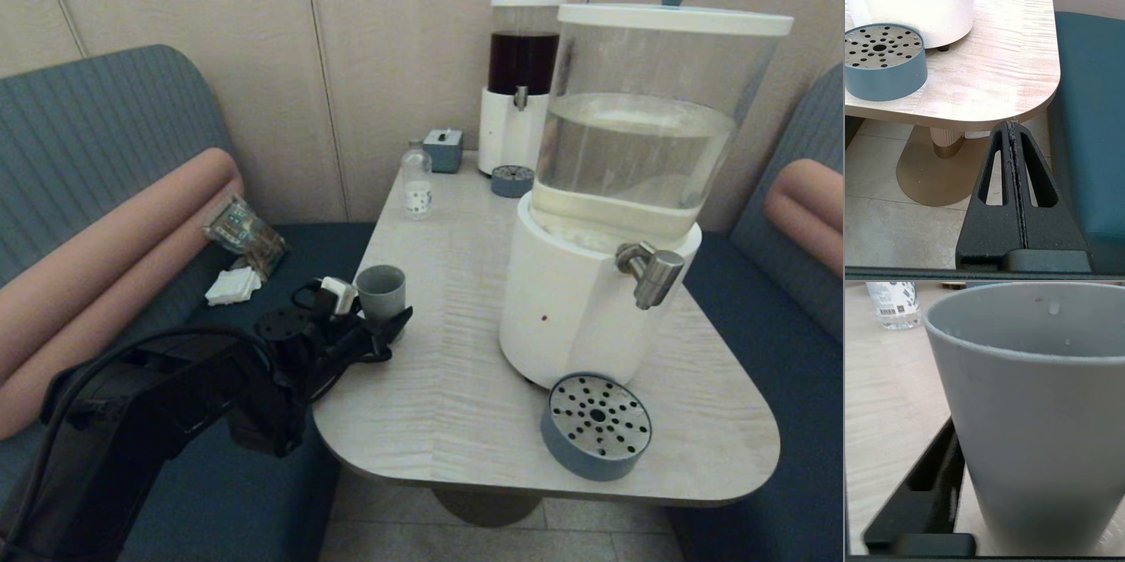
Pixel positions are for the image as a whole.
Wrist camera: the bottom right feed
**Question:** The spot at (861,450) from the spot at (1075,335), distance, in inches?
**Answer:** approx. 6.8 inches

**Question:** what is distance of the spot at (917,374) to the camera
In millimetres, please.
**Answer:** approx. 306 millimetres

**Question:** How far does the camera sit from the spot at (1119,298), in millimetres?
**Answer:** approx. 90 millimetres

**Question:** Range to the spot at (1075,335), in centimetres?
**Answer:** approx. 10.7 centimetres

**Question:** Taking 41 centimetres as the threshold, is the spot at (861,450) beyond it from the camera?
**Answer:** nope

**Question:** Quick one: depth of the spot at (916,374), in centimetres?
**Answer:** approx. 30.6 centimetres

